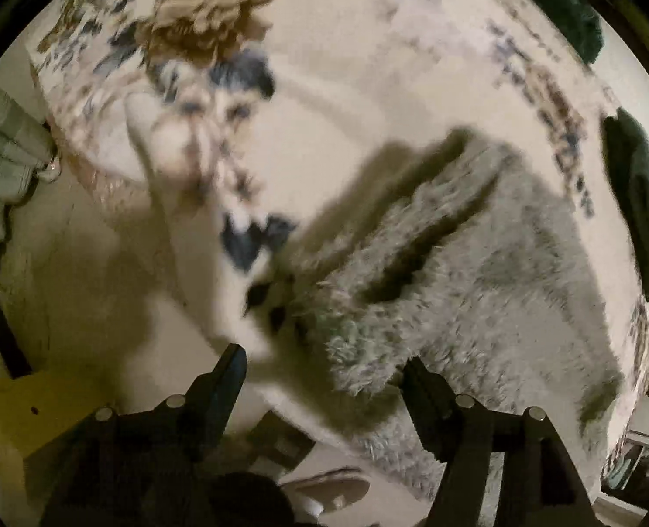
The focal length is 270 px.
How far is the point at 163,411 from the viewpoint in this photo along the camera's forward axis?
0.063 m

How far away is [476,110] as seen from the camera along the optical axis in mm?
176

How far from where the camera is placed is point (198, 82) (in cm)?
15.0

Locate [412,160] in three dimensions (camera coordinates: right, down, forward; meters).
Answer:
(0.059, -0.069, 0.162)

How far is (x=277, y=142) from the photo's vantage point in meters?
0.151

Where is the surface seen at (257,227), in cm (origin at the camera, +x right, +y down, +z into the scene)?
(-3.7, -2.0, 14.6)

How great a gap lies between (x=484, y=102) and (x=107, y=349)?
82.4 centimetres

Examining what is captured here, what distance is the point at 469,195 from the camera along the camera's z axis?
12.5 cm

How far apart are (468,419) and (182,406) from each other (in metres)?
0.090

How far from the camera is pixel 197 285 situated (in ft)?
0.482

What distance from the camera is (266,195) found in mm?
147

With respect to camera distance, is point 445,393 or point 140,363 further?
point 140,363

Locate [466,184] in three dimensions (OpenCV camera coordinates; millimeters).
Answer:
(77, -44, 125)

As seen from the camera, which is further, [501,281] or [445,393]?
[501,281]

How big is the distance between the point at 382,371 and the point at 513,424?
6.0 cm

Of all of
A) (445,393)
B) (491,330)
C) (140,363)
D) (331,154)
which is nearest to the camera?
(445,393)

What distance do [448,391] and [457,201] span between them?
0.308 ft

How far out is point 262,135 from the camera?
150 millimetres

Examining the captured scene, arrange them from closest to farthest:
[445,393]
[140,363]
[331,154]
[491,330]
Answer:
[445,393] < [491,330] < [331,154] < [140,363]

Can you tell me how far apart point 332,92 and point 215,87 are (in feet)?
0.278

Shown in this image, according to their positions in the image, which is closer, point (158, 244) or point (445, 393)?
point (445, 393)

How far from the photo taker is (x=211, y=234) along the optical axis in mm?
146

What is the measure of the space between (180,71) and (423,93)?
0.632 ft
